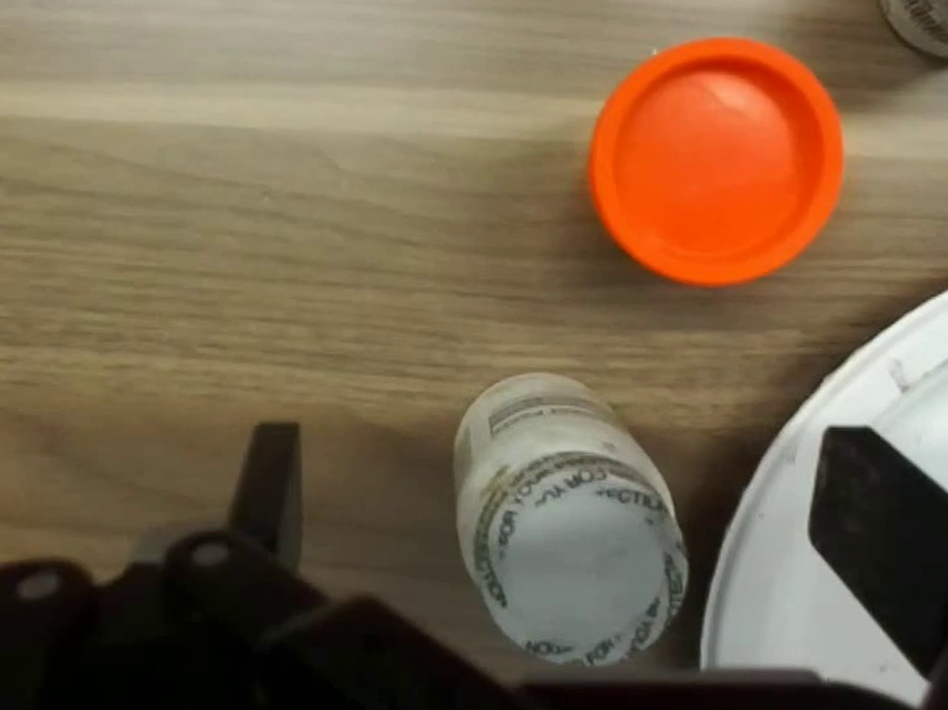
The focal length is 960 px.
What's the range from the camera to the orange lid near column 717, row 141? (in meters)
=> 0.199
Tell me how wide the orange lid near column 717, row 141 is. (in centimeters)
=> 5.1
